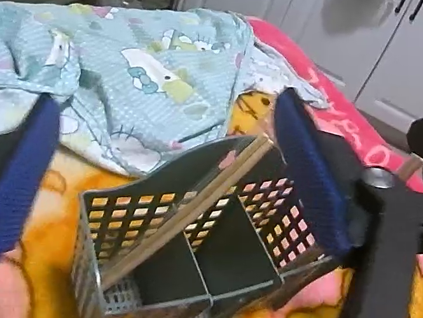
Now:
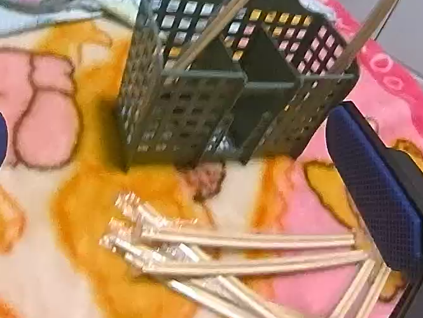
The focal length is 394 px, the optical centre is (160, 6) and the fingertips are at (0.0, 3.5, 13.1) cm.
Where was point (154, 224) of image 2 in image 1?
out of view
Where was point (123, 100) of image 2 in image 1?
[76, 274]
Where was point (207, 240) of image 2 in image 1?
out of view
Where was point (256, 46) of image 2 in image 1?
[224, 225]
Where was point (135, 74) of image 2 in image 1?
[84, 262]
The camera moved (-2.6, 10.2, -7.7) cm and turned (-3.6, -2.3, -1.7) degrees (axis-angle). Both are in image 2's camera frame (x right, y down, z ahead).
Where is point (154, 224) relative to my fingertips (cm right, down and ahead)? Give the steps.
Same point in image 1: out of view, so can't triangulate
Depth by eye ≈ 23.8 cm
Right of the camera ≈ -0.4 cm
Down from the camera ≈ 14.8 cm
Offset = (right, down, depth) - fingertips = (-0.4, 14.8, 23.8) - (0.0, 3.5, 13.1) = (-0.4, 11.3, 10.7) cm
Would closing now pinch that exact spot? no
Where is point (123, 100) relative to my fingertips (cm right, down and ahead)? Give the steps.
Same point in image 1: (76, 274)
Lens distortion: too large to triangulate
Depth by eye ≈ 32.0 cm
Right of the camera ≈ -3.1 cm
Down from the camera ≈ 7.8 cm
Offset = (right, down, depth) - fingertips = (-3.1, 7.8, 32.0) - (0.0, 3.5, 13.1) = (-3.1, 4.3, 18.9) cm
Would closing now pinch that exact spot? no
